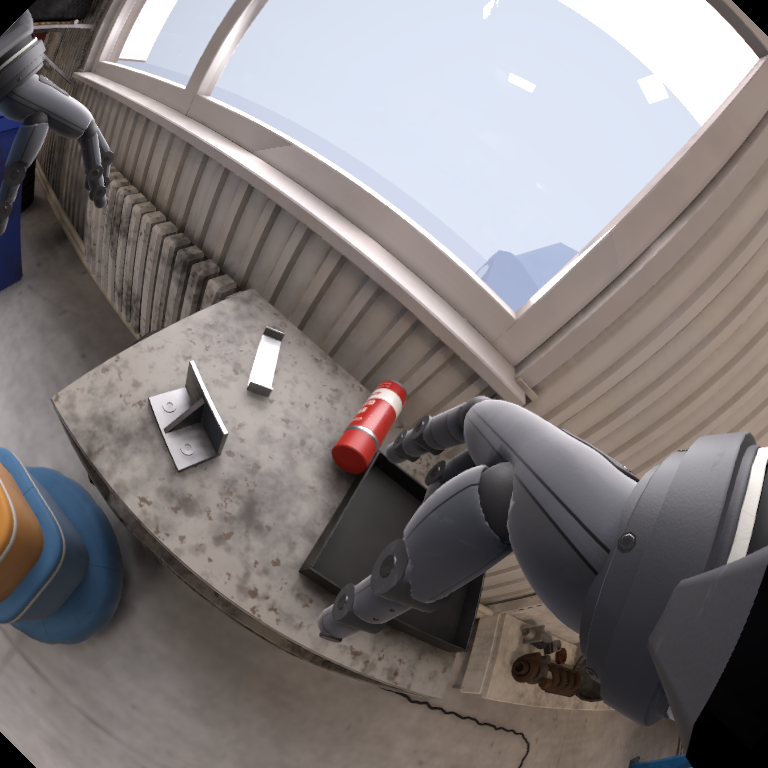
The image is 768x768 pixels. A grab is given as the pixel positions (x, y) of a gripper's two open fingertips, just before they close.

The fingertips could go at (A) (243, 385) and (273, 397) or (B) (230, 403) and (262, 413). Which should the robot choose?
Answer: A

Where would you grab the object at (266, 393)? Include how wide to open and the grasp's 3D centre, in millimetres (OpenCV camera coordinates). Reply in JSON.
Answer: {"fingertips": [[236, 382], [280, 400]], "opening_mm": 82, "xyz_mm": [-207, 13, 487]}

